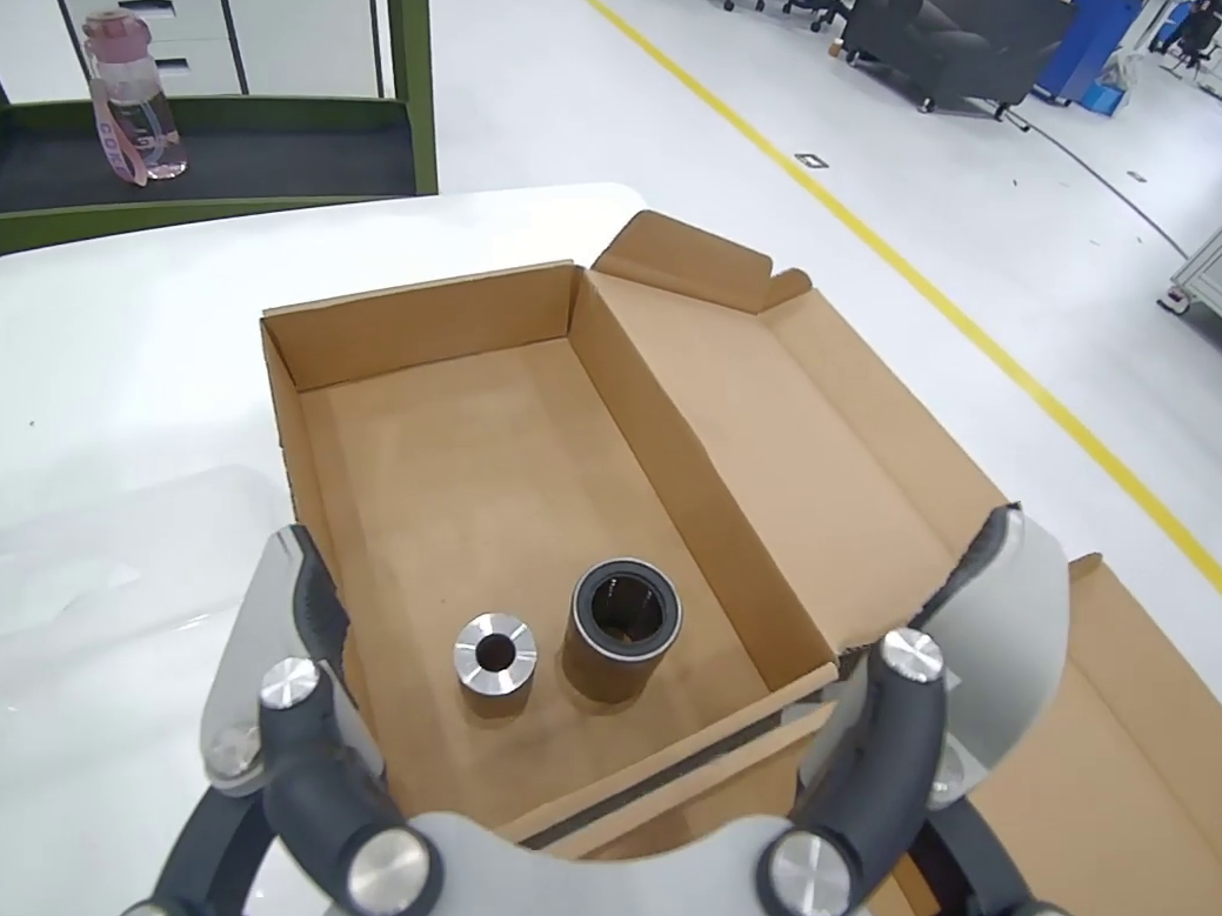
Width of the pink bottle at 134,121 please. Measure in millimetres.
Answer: Close to 90 millimetres.
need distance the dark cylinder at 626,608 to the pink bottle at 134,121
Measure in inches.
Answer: It comes to 40 inches.
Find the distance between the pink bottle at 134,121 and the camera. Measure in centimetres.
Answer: Roughly 73 centimetres.
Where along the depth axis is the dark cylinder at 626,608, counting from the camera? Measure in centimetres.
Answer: It's about 28 centimetres away.
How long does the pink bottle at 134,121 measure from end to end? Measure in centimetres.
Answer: Somewhere around 21 centimetres.
